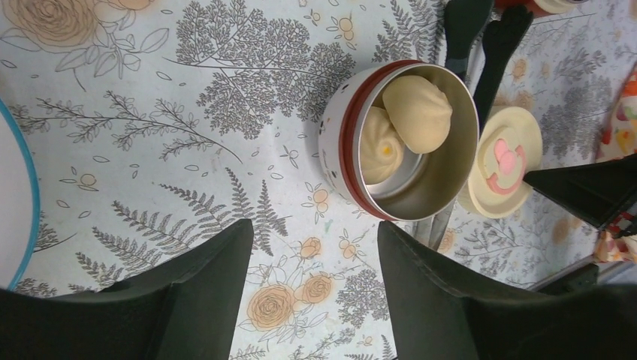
Q: To centre the plate seen at (x=19, y=179) in view, should the wrist camera pan left or right?
A: left
Q: Suppose the cream-lidded bowl seen at (x=418, y=190) and a cup placed at the exact middle of the image trade positions. Which way does the cream-lidded bowl seen at (x=418, y=190) travel, right or left?
A: left
